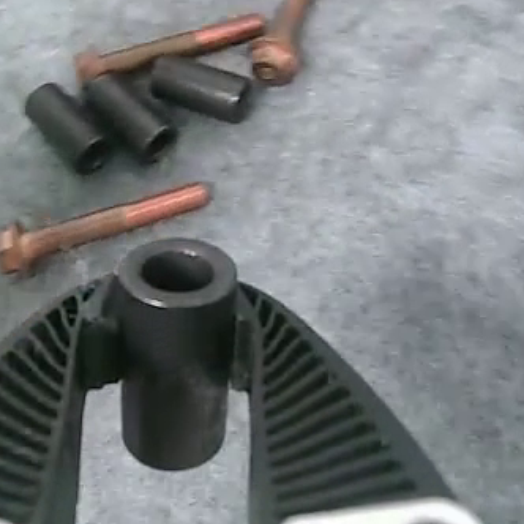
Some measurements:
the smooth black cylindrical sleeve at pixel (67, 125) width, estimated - 1.9 cm.
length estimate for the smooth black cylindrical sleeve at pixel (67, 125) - 3.7 cm.
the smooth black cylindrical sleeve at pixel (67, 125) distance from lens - 25.8 cm.
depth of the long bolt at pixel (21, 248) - 24.1 cm.
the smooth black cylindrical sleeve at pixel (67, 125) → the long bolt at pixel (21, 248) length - 4.8 cm.
